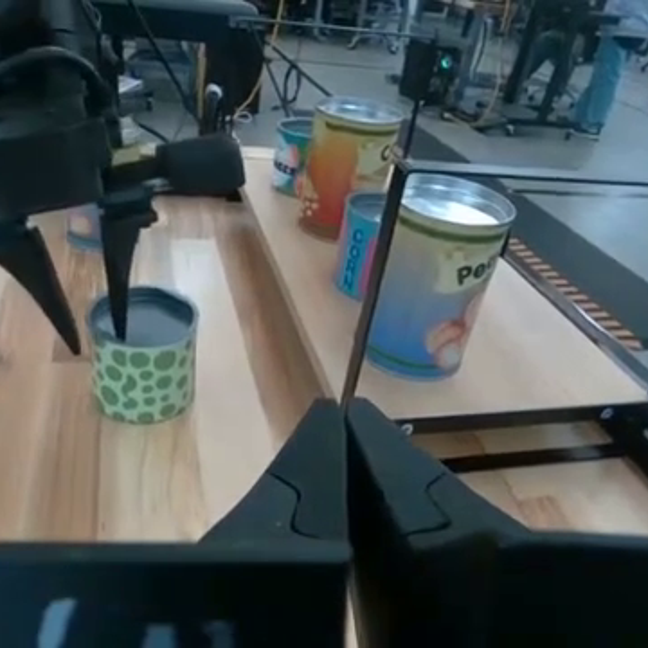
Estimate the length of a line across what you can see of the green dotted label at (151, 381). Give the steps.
True size ~ 5.4 cm
Opposite edges: (97, 383), (191, 381)
Size in the image = sqrt((191 - 97)**2 + (383 - 381)**2) = 94 px
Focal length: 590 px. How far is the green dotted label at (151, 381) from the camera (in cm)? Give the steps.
Distance = focal length * true size / size in the image = 590 * 5.4 / 94 = 33.9 cm
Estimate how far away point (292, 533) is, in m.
0.06
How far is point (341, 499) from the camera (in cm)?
6.8
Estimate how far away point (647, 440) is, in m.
0.36
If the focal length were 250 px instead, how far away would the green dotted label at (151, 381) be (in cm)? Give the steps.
Distance = focal length * true size / size in the image = 250 * 5.4 / 94 = 14.4 cm
